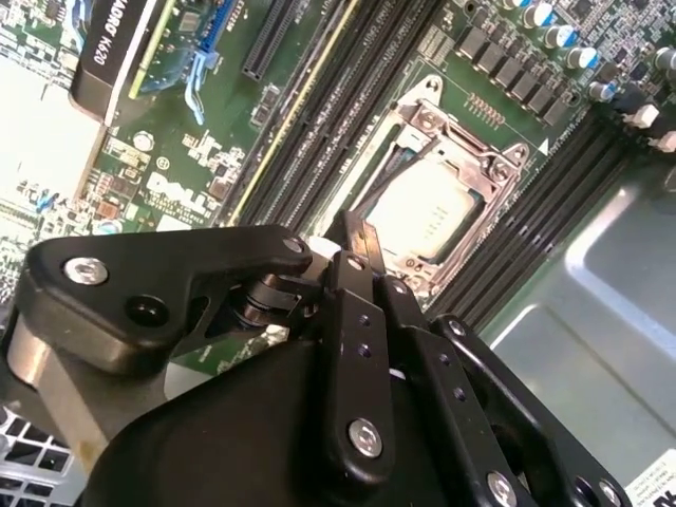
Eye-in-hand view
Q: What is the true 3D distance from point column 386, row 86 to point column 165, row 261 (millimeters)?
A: 131mm or so.
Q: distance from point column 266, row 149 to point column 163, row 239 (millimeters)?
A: 104mm
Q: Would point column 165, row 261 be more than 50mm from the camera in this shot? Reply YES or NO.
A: YES
